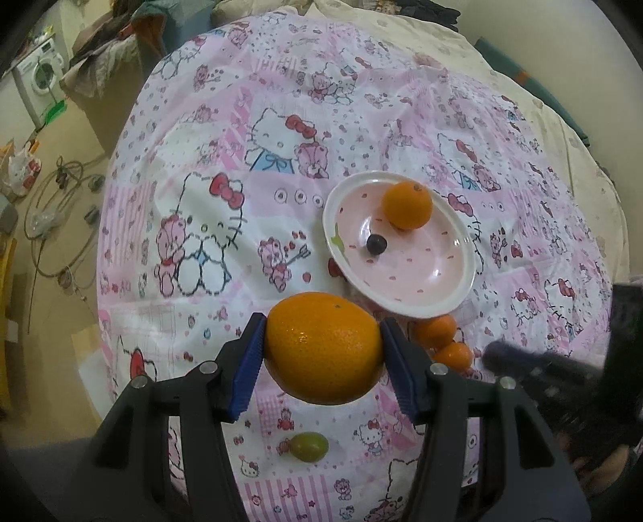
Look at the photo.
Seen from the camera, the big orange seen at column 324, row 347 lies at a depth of 9 centimeters.
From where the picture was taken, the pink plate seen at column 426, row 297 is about 26 centimeters away.
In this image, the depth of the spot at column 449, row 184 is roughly 35 centimeters.
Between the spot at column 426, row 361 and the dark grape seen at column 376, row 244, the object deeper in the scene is the dark grape seen at column 376, row 244.
